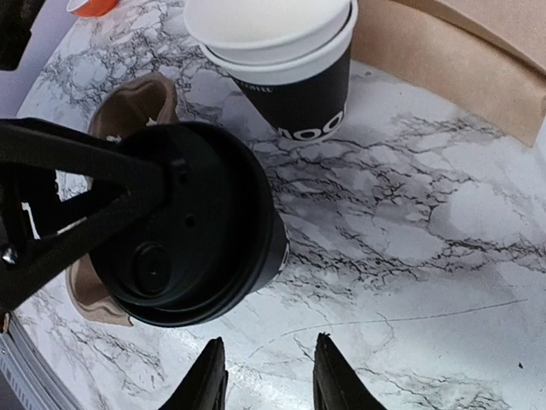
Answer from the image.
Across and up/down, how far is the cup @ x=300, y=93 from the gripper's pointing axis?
1.8 cm to the right, 7.5 cm up.
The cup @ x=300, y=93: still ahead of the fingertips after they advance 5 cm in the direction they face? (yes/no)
Yes.
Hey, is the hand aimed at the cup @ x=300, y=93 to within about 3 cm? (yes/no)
No.
